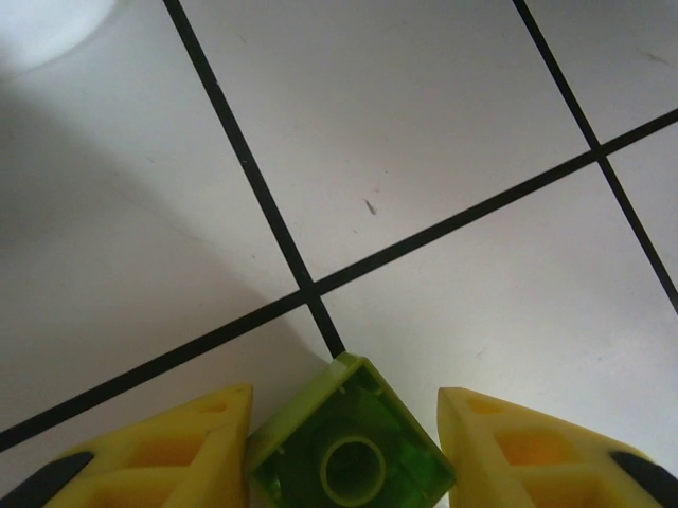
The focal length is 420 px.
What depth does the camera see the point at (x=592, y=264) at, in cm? Around 12.3 cm.
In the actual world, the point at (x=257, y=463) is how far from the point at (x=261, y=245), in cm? Around 5.1 cm.
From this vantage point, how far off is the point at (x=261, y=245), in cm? Around 10.7 cm.
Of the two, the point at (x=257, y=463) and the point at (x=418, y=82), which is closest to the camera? The point at (x=257, y=463).
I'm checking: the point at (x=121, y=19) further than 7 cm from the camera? Yes.
